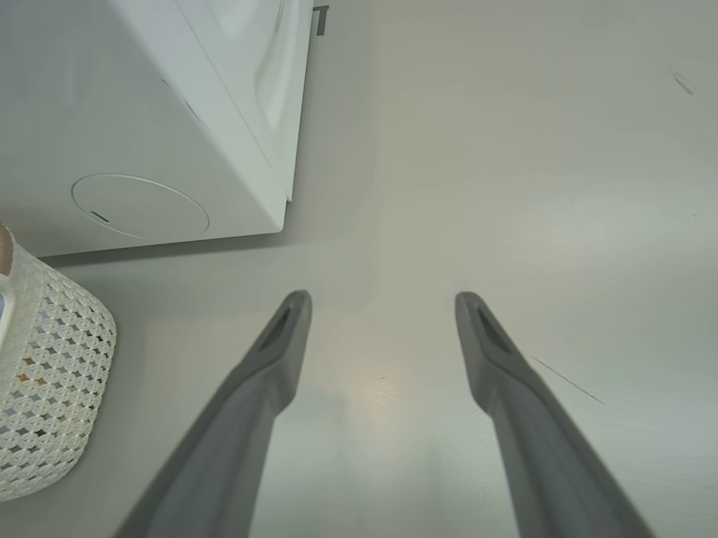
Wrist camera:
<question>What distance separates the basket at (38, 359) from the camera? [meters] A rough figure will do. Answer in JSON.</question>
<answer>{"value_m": 0.29}</answer>
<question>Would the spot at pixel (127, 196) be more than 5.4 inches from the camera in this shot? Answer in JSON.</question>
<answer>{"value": true}</answer>
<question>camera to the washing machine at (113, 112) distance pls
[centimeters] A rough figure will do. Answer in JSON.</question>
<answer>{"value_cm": 25}</answer>
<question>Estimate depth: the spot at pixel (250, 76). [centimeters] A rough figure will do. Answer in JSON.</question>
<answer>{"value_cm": 34}</answer>
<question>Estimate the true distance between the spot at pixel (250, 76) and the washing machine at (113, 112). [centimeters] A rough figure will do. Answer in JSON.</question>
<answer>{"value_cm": 13}</answer>
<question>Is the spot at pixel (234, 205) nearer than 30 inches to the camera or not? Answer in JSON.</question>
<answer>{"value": true}</answer>
